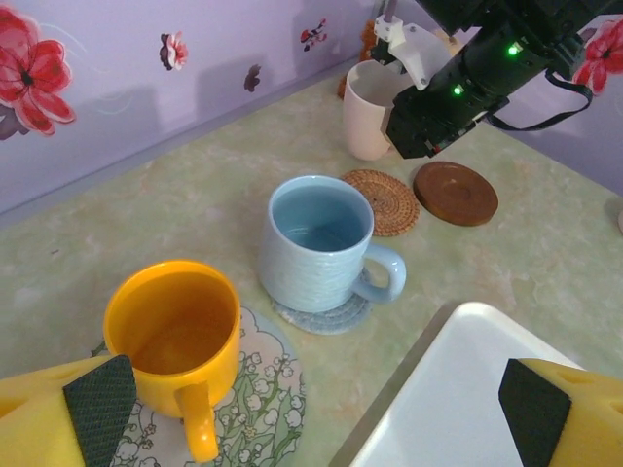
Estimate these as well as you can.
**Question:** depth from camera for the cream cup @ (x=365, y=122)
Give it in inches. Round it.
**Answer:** 17in

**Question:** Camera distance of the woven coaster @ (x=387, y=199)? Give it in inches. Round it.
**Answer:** 19in

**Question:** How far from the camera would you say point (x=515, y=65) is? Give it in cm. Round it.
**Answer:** 27cm

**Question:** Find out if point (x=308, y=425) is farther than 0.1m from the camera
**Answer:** Yep

